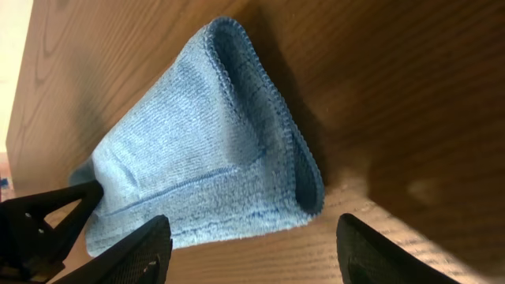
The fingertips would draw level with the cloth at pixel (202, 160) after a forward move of 6.3 cm.
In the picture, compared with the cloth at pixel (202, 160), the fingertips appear lower.
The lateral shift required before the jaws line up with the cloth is 2.9 cm to the left.
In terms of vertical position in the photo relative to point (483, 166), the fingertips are further down.
